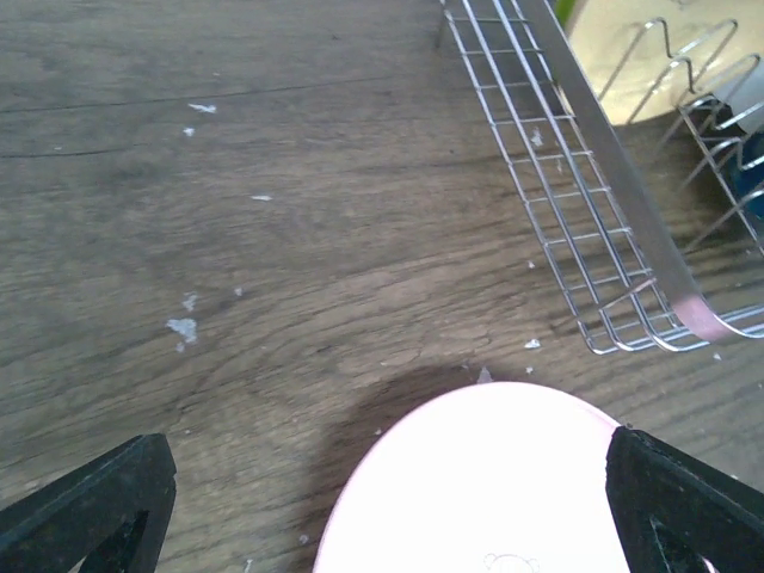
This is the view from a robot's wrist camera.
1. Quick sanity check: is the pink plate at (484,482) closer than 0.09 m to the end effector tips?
no
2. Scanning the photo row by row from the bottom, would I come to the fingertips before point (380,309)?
yes
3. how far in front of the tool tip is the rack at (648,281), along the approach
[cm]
approx. 11 cm
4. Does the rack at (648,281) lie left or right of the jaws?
right
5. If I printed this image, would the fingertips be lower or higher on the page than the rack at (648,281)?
lower
